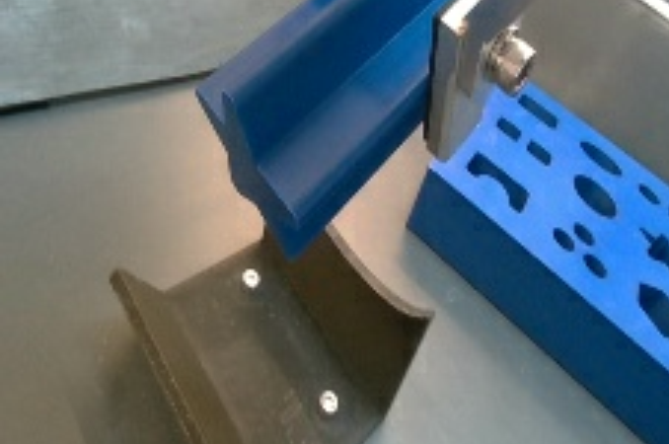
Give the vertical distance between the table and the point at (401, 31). It's 18.1 centimeters up.
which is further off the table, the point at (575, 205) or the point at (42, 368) It's the point at (575, 205).
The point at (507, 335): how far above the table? It's 0.0 centimeters up.
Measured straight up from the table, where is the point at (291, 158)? It's 16.3 centimeters up.
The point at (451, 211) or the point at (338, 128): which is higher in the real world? It's the point at (338, 128).
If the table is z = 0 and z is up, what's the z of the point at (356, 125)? Its height is 17.2 centimeters.
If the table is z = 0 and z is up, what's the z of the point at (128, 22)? Its height is 3.3 centimeters.
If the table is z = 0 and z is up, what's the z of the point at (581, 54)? It's 7.5 centimeters up.
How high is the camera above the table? The camera is at 23.9 centimeters.
